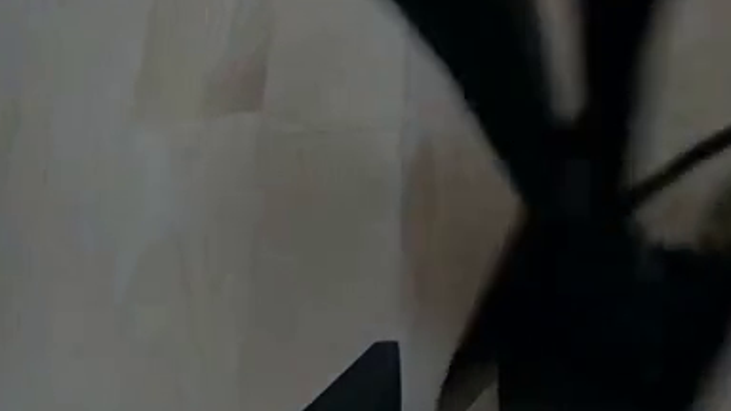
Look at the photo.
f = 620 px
- point (x=18, y=297) z distance from camera: 0.19 m.
- distance camera to point (x=364, y=379): 0.09 m.
- point (x=80, y=97) depth (from camera): 0.21 m.
